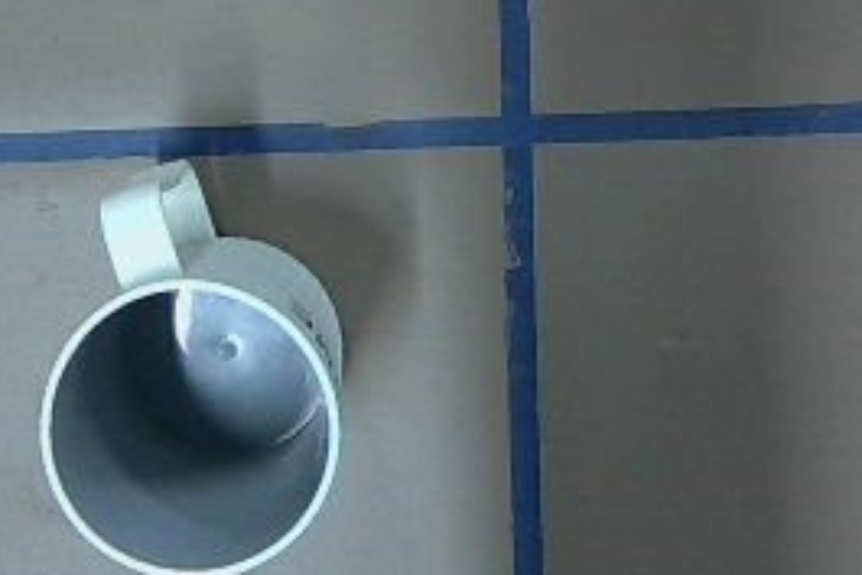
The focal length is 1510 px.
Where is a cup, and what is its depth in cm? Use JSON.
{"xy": [193, 401], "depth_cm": 50.6}
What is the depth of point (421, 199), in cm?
50.2
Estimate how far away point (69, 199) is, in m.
0.50
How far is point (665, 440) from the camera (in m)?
0.51
